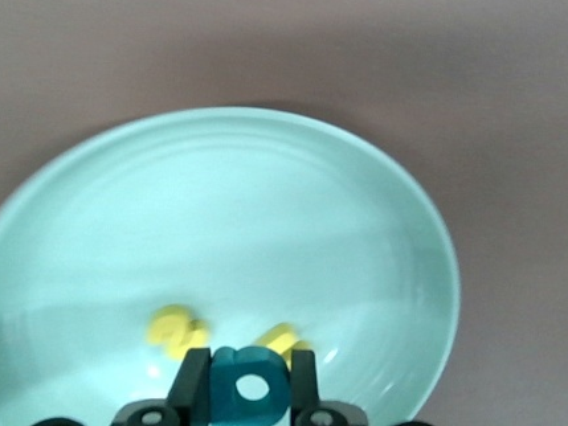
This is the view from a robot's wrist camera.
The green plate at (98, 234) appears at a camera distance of 20.0 centimetres.
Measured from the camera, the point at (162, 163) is 19.1 centimetres away.
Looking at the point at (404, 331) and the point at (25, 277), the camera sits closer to the point at (25, 277).
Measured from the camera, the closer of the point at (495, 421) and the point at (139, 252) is the point at (139, 252).
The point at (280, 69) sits 19.4 centimetres from the camera.
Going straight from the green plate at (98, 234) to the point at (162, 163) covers 3.9 centimetres.
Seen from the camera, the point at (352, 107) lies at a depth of 20.6 centimetres.
